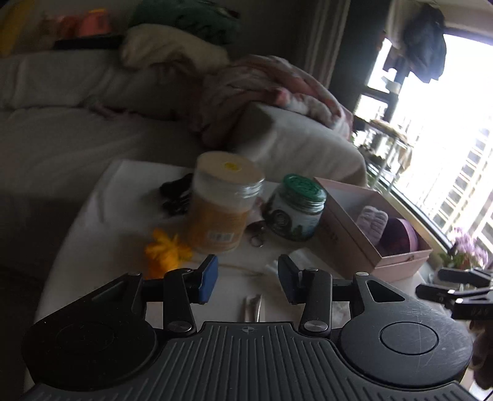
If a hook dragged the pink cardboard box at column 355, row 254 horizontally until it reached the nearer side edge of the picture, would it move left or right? right
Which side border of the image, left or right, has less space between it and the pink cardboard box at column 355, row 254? right
